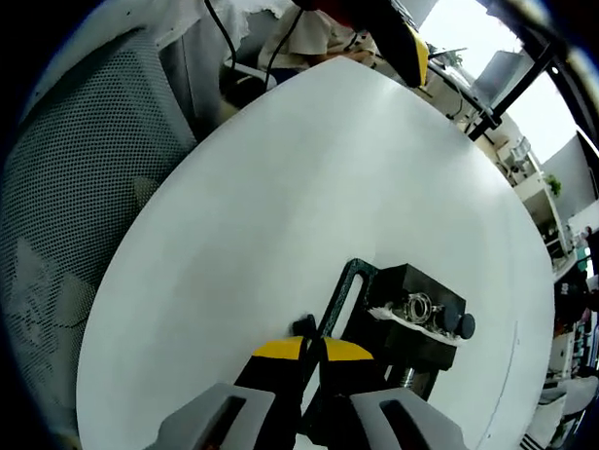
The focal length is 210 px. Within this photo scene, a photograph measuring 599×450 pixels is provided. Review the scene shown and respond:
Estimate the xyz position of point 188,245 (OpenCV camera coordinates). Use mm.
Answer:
(-88, 15, 145)

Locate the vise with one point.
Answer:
(416, 282)

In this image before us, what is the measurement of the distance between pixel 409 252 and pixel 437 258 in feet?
0.14

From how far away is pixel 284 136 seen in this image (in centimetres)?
21.1

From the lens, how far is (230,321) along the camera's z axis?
130mm

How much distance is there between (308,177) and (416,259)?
0.446ft

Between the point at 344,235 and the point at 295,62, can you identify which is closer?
the point at 344,235

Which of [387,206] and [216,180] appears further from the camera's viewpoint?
[387,206]

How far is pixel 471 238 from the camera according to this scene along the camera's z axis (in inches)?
8.67

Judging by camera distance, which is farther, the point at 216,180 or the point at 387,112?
the point at 387,112

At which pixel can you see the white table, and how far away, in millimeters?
(278, 187), 183 millimeters

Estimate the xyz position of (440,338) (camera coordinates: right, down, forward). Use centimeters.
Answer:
(10.1, 7.9, 10.5)

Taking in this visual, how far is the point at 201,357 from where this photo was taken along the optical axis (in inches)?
4.46

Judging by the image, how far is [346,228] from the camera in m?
0.18

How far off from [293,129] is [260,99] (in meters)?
0.07

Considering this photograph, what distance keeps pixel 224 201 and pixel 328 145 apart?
12.9 cm

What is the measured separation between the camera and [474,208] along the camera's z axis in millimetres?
250

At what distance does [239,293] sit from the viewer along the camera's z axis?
0.459 ft

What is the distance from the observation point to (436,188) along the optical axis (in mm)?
238

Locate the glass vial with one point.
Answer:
(414, 305)
